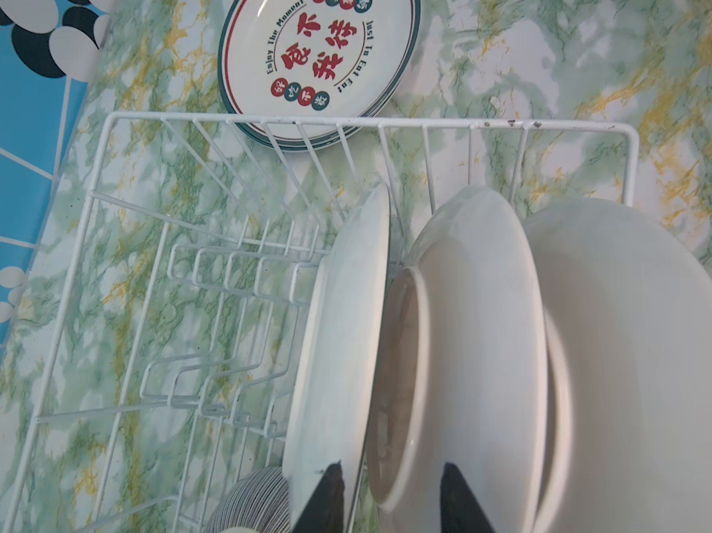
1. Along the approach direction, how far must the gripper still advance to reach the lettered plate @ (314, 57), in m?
approx. 0.321 m
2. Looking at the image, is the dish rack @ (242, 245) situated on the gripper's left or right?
left
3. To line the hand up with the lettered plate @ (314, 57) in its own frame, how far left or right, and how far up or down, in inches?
left: 2.6 in / up: 4.7 in
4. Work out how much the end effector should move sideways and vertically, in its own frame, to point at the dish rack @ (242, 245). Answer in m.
left: 0.141 m / down: 0.033 m
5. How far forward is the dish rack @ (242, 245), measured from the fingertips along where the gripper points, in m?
approx. 0.260 m
